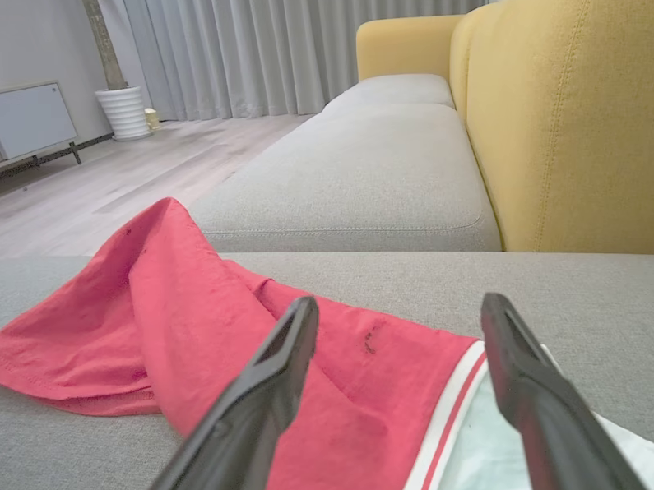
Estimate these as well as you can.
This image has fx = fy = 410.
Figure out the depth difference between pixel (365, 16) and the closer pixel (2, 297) 2.99 meters
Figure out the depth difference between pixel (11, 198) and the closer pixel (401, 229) 1.73 meters
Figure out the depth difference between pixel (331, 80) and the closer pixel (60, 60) 0.59 meters
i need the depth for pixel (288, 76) 3.82 meters
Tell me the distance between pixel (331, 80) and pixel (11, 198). 2.51 meters
